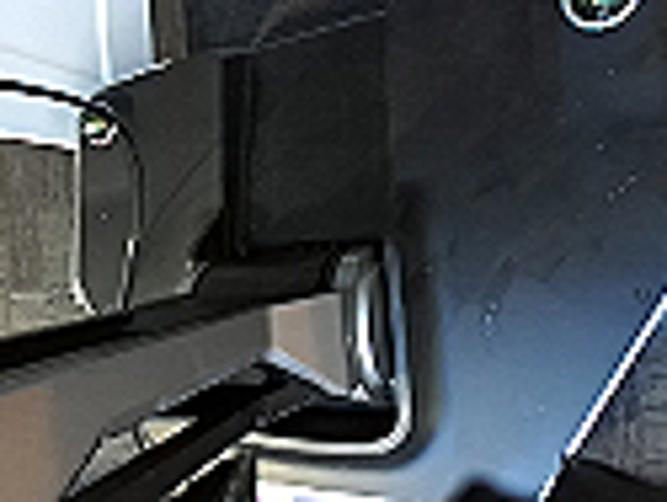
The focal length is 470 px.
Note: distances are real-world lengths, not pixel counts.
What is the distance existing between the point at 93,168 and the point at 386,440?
0.48 metres

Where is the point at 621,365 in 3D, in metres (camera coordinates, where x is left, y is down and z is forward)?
(-0.216, 0.086, 0.349)

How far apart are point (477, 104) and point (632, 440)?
0.51 meters

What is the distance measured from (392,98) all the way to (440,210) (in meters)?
0.12

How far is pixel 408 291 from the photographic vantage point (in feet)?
1.36

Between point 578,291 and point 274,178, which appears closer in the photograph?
point 578,291

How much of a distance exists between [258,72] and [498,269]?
1.180 ft

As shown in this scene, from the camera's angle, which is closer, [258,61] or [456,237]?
[456,237]

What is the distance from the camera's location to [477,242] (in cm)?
39.7

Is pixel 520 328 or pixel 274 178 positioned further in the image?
pixel 274 178

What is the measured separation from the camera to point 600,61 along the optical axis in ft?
1.21

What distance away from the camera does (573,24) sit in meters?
0.38

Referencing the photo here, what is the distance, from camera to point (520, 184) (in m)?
0.39

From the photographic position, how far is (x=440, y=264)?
0.41 m

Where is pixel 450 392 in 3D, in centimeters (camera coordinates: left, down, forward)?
(-9.9, 11.9, 39.2)

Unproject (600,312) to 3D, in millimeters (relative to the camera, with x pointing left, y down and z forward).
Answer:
(-206, 47, 359)

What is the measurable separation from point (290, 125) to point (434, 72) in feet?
0.56

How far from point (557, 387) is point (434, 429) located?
0.342ft

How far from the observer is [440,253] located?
1.337 feet

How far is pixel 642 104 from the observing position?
0.36m

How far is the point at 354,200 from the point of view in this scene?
0.47 metres
